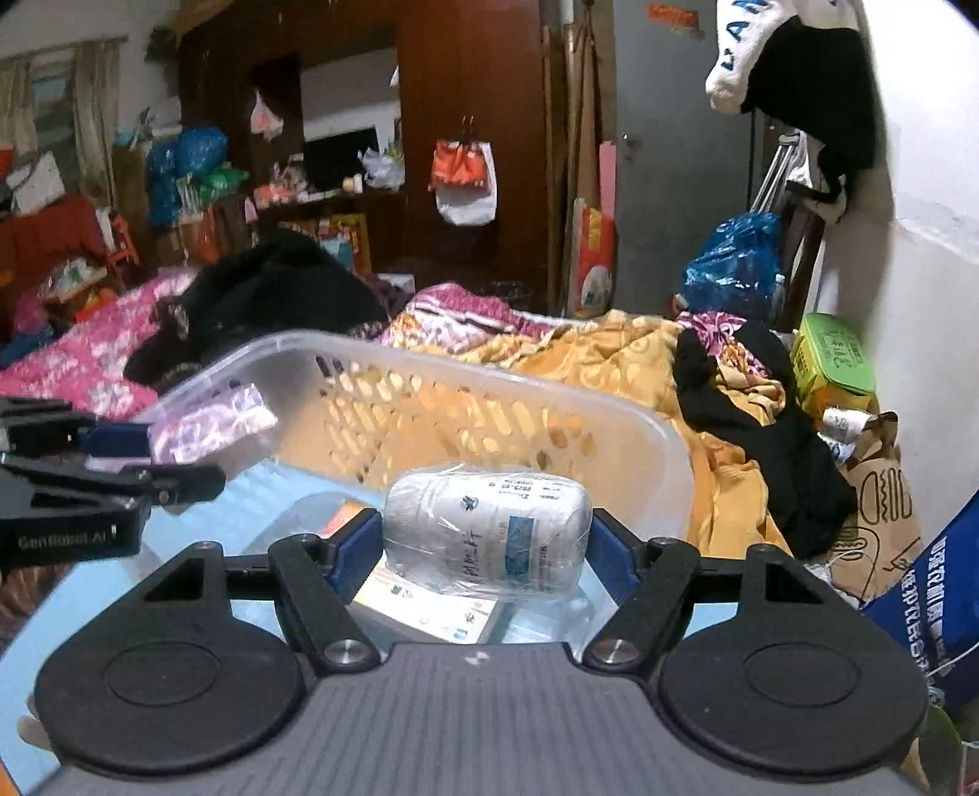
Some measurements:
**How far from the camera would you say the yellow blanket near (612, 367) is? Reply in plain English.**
By my estimate, the yellow blanket near (612, 367) is 39.0 in from the camera.

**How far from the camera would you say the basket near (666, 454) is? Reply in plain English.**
By my estimate, the basket near (666, 454) is 7.5 in from the camera.

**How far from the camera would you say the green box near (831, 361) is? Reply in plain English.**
By my estimate, the green box near (831, 361) is 31.1 in from the camera.

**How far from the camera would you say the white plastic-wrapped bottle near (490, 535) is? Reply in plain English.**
By my estimate, the white plastic-wrapped bottle near (490, 535) is 5.0 in from the camera.

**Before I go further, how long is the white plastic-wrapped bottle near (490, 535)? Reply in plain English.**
From one end to the other, the white plastic-wrapped bottle near (490, 535) is roughly 2.4 in.

